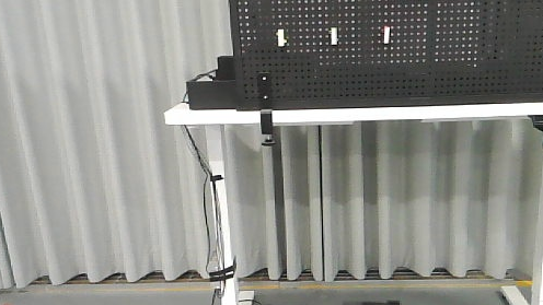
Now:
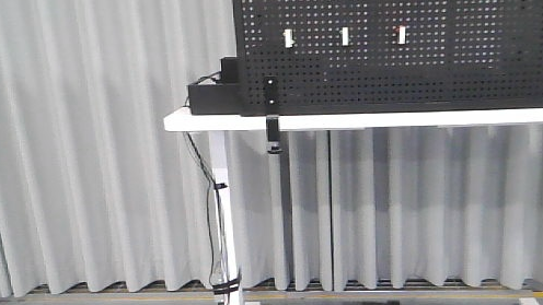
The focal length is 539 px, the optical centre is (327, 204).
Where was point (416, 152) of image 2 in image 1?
[404, 147]
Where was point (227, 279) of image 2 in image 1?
[222, 266]
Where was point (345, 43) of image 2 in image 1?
[334, 42]
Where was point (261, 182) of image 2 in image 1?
[255, 175]
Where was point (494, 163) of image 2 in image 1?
[477, 157]
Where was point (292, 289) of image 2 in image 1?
[285, 278]
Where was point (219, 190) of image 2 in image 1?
[216, 182]
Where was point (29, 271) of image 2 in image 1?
[30, 263]
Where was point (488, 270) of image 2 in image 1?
[473, 260]
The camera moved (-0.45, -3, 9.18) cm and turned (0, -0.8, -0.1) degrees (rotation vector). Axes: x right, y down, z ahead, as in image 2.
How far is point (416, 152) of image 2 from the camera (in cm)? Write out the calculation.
Same point in image 1: (404, 147)
Lens distortion: small
With the camera's turn undone = (404, 147) rotated by (0, 0.8, 0.1) degrees = (412, 147)
Disparity in y = 147 - 152 = -5 px, too small to triangulate
Depth by eye ≈ 202.1 cm
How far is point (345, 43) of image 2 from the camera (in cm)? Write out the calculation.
Same point in image 1: (334, 42)
Lens distortion: small
With the camera's turn undone = (334, 42) rotated by (0, 0.8, 0.1) degrees = (342, 42)
Disparity in x = 342 - 345 = -3 px, too small to triangulate
Depth by eye ≈ 121.9 cm
